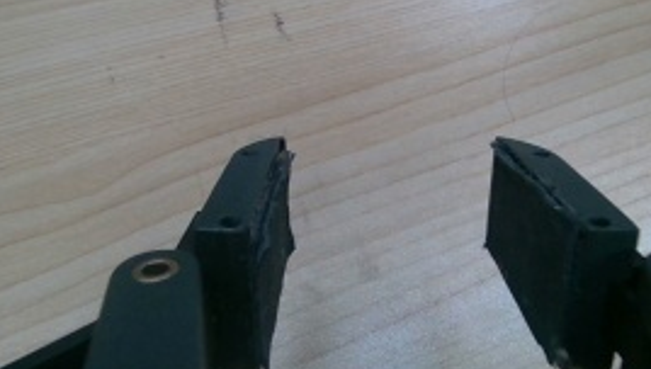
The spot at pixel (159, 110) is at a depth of 18 centimetres.
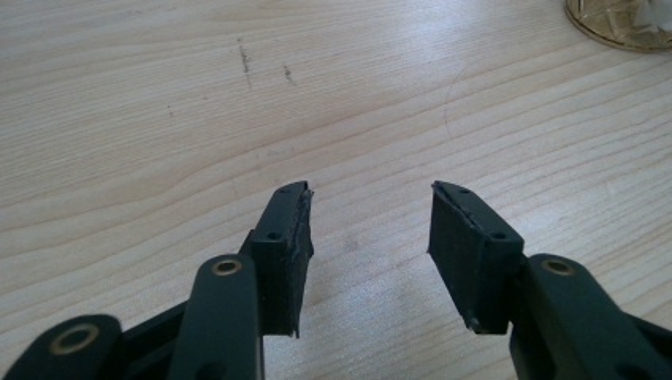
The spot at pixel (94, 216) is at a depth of 15 centimetres.
